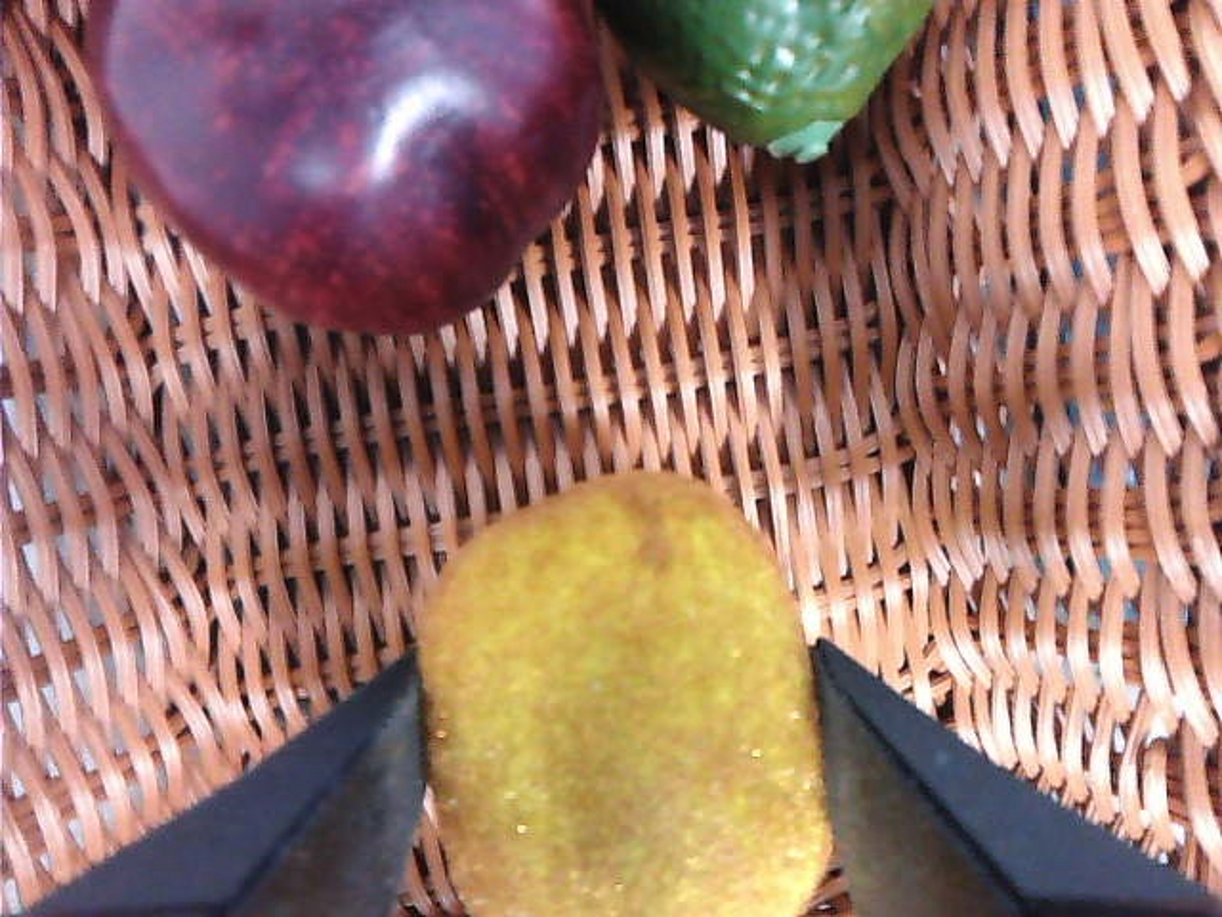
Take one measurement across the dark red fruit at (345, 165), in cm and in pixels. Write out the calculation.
Real span ≈ 5.1 cm
Endpoints: (130, 165), (585, 165)
Span in pixels = 585 - 130 = 455 px
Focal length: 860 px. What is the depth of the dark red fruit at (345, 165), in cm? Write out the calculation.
Distance = focal length * real span / span in pixels = 860 * 5.1 / 455 = 9.6 cm
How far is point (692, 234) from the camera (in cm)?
15.3
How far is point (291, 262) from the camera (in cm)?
9.7
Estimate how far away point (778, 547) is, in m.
0.158
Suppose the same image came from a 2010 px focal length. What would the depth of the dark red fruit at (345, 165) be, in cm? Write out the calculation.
Distance = focal length * real span / span in pixels = 2010 * 5.1 / 455 = 22.5 cm
